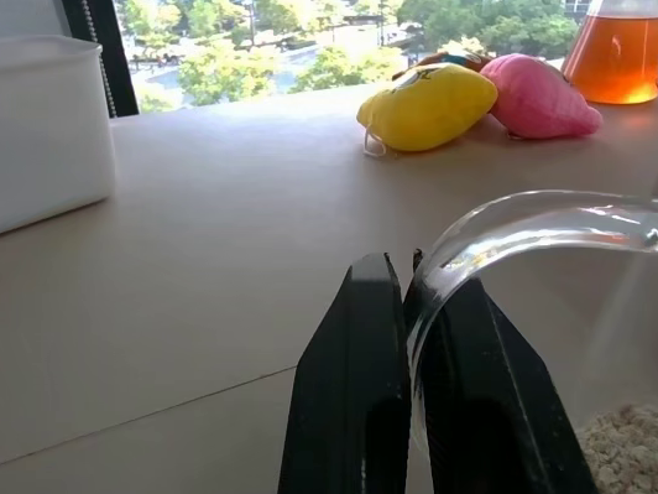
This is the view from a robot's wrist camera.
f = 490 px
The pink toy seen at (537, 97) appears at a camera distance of 34 centimeters.
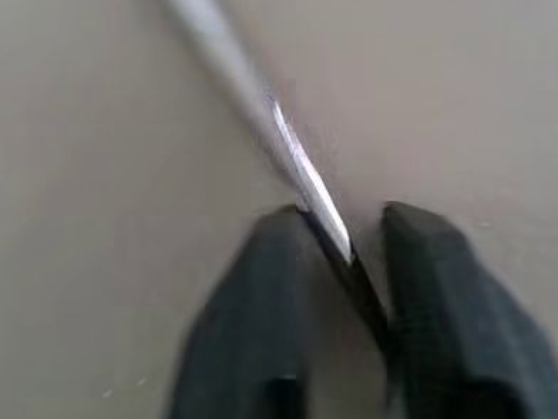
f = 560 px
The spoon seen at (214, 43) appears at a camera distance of 11 centimeters.
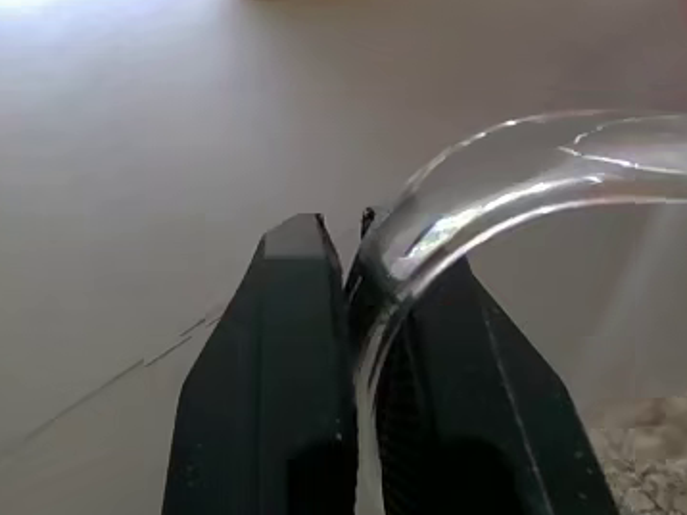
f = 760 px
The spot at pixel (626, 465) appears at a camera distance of 14 centimeters.
